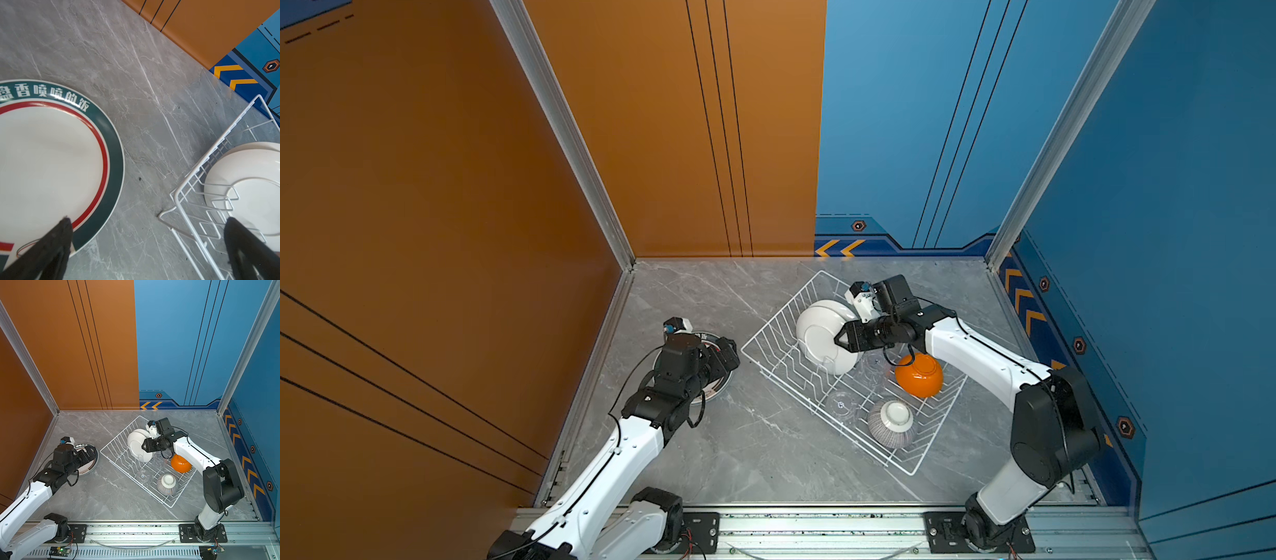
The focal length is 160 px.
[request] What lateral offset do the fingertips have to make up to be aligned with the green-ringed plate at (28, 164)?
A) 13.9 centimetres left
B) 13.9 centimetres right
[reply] A
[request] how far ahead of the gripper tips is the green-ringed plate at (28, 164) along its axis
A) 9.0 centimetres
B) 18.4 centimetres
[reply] A
